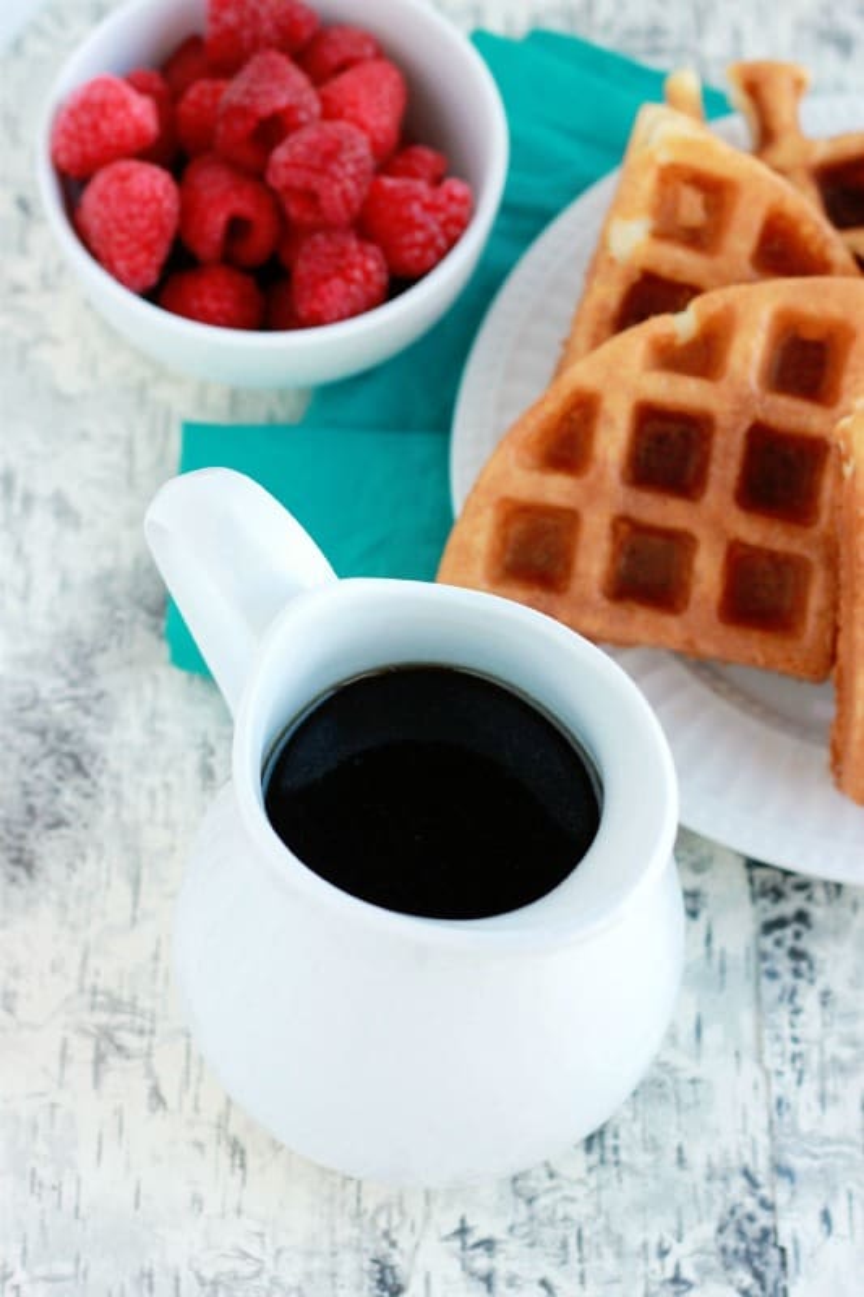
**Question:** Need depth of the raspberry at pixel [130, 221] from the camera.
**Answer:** 19.1 in

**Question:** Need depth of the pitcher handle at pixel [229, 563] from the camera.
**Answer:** 14.9 in

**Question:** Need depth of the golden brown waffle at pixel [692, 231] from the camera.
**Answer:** 19.6 in

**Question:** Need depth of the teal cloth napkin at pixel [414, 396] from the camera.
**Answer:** 20.7 in

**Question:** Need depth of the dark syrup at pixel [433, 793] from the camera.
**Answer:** 15.3 in

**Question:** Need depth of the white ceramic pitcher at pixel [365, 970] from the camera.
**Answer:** 14.5 in

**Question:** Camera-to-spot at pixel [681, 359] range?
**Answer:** 18.9 in

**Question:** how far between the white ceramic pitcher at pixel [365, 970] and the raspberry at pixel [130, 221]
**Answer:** 7.2 in

